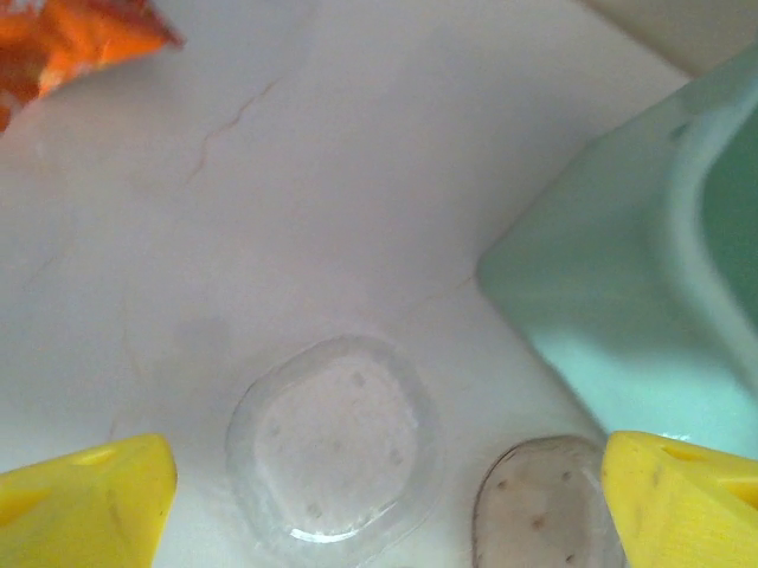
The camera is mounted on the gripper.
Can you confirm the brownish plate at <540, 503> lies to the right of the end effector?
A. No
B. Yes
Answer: B
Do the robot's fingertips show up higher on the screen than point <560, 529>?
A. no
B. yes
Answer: B
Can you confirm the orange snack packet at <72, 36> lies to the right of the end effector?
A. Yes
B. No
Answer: B
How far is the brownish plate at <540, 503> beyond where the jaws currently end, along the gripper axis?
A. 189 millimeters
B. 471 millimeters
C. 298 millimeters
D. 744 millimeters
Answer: A
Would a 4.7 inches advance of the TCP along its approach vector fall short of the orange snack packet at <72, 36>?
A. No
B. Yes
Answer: B
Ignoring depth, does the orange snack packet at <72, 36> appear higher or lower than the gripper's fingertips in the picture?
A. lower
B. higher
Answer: B
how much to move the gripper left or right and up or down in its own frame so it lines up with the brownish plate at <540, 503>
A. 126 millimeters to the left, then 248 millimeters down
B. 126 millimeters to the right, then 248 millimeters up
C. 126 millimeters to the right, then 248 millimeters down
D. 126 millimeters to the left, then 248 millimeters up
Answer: C
